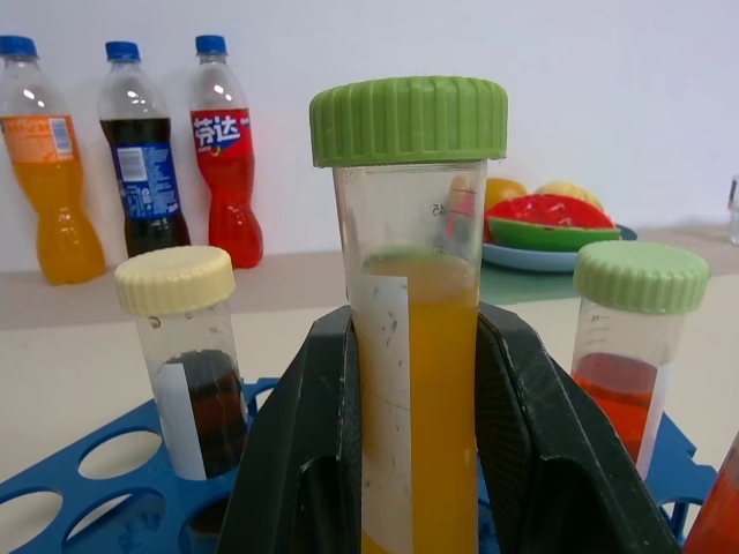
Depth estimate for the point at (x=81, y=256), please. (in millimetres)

It's 502 mm away.

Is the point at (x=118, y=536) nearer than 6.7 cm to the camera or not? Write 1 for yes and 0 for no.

0

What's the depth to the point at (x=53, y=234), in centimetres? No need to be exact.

The camera is 49 cm from the point at (x=53, y=234).

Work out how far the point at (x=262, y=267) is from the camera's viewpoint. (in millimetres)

Maybe 536 mm.

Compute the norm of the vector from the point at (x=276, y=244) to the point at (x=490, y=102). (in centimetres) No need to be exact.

approx 52 cm

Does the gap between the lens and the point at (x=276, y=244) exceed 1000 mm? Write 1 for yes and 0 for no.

0

